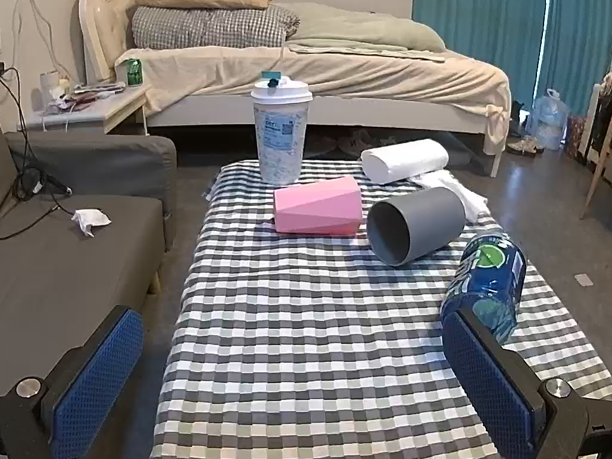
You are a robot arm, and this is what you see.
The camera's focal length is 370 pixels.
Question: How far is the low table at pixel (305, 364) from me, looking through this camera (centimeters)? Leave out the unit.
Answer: 26.9

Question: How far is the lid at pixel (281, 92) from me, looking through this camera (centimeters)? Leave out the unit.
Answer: 47.2

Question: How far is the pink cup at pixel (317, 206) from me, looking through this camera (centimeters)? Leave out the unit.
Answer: 40.3

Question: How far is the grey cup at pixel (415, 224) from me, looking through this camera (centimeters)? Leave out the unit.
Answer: 34.9

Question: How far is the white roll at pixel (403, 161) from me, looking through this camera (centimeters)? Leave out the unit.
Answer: 54.6

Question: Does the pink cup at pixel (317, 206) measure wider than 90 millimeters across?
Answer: no

